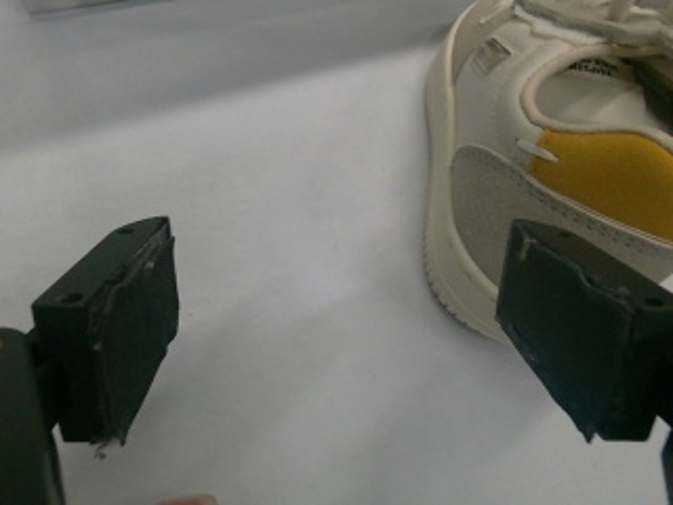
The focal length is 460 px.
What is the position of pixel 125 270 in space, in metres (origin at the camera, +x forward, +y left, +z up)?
(0.076, 0.036, -0.003)

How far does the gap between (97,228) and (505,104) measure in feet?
0.384

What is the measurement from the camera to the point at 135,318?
0.079 m

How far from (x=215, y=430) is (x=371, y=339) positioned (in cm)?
5.0

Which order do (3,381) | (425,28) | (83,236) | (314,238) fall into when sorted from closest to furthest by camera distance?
(3,381) < (83,236) < (314,238) < (425,28)

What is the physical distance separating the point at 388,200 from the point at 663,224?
0.082 m

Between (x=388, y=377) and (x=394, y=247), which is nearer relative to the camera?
(x=388, y=377)

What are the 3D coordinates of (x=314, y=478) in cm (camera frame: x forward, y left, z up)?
(11.3, 0.6, -5.6)

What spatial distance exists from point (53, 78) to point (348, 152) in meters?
0.104

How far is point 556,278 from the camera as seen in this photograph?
0.270ft

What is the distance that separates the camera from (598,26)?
0.418 ft

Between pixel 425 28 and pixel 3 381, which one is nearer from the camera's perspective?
pixel 3 381

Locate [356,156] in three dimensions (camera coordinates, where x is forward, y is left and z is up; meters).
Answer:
(0.169, -0.007, 0.035)

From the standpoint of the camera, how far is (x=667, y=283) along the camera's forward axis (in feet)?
0.593

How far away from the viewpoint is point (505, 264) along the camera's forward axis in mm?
96

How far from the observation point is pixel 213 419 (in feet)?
0.369

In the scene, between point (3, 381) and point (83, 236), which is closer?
point (3, 381)

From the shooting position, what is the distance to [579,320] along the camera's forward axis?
0.077 m

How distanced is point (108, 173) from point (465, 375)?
125 mm

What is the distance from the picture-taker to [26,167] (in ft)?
0.423

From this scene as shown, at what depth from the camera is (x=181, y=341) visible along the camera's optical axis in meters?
0.119

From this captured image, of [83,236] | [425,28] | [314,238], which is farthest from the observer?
[425,28]

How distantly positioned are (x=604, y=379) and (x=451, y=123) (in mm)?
107
